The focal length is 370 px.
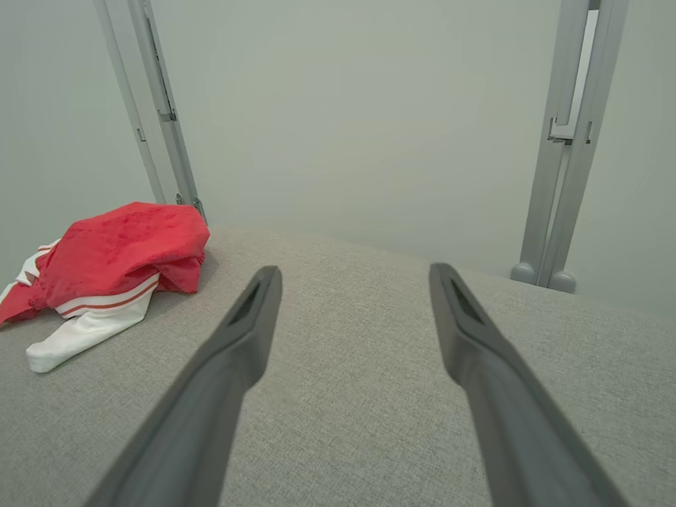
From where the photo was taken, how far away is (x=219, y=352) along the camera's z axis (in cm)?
7.9

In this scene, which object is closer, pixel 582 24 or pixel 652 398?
pixel 652 398

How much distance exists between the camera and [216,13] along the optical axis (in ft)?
2.762

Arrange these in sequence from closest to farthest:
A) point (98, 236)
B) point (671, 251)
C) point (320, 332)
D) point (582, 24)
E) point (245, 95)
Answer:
point (320, 332)
point (98, 236)
point (582, 24)
point (671, 251)
point (245, 95)

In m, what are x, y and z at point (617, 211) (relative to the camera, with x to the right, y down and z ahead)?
(0.437, -0.066, 0.564)

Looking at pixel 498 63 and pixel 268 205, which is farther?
pixel 268 205

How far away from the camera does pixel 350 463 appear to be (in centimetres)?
23.7

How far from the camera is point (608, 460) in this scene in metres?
0.223

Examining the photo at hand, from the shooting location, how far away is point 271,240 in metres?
0.555

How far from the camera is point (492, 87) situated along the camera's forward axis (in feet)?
1.934

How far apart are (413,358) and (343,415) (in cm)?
7.8

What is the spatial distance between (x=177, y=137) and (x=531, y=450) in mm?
1237

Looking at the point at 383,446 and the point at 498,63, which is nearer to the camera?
the point at 383,446

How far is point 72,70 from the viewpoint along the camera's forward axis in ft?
2.814

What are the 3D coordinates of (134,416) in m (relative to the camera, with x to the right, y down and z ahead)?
(-0.157, 0.127, 0.288)

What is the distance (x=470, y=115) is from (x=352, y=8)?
11.57 inches

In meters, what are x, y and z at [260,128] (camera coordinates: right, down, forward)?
(-0.190, -0.311, 0.917)

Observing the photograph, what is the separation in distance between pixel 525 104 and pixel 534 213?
183 mm

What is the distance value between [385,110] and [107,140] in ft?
2.407

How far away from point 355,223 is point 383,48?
0.370 metres

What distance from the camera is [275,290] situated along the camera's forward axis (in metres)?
0.102

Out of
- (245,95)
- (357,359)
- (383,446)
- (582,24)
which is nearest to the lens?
(383,446)

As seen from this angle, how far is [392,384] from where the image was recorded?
0.288 metres
